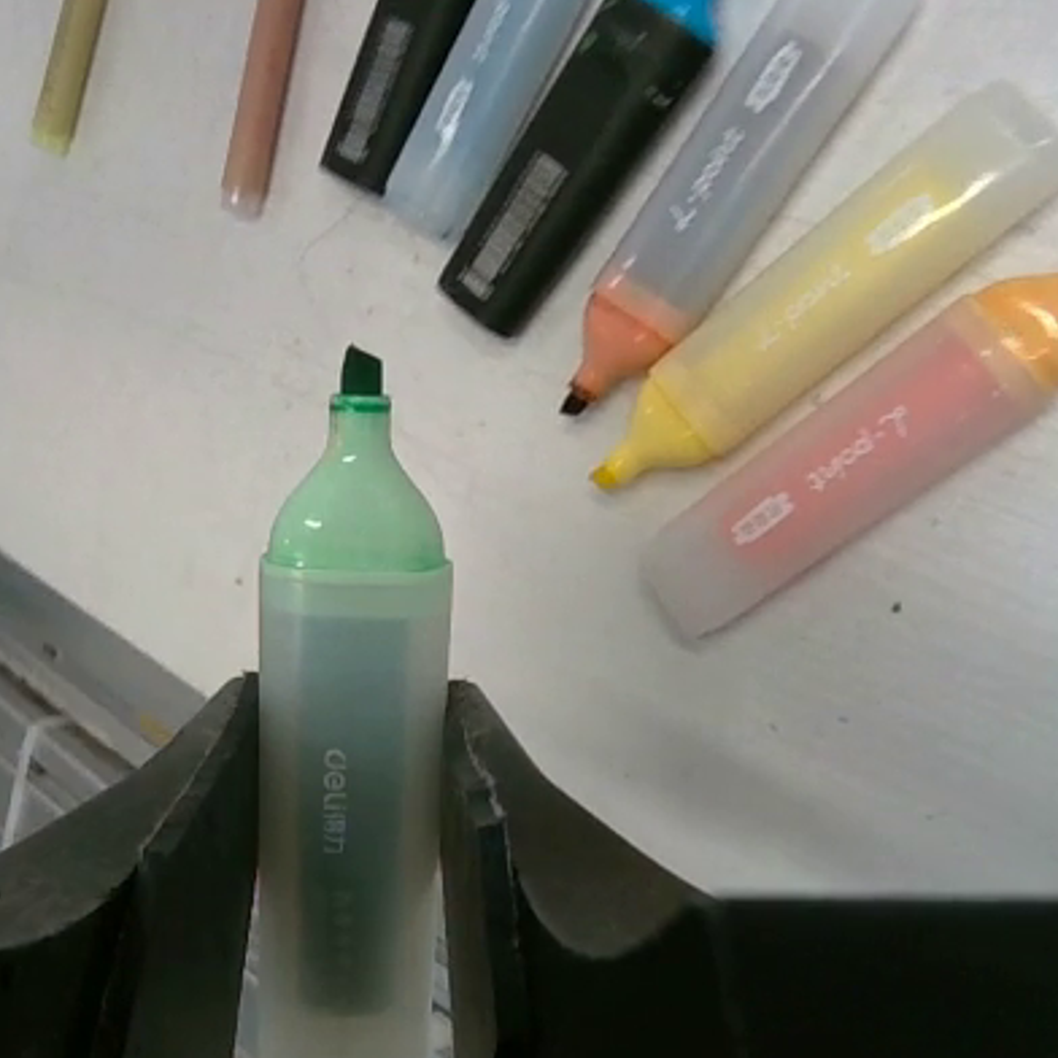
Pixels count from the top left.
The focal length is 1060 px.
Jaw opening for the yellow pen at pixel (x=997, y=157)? Best guess: 0.9 inches.
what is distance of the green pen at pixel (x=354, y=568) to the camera It's 4.9 inches away.
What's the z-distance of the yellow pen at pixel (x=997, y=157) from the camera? Depth: 7.3 inches.
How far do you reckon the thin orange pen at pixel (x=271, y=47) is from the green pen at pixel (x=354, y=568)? ~8.3 inches
